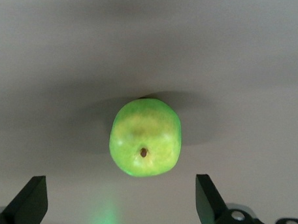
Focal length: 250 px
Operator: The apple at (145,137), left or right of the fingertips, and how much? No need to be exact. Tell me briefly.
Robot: Roughly 19 millimetres right.
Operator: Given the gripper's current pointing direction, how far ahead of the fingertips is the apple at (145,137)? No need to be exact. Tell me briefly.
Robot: 88 millimetres ahead.
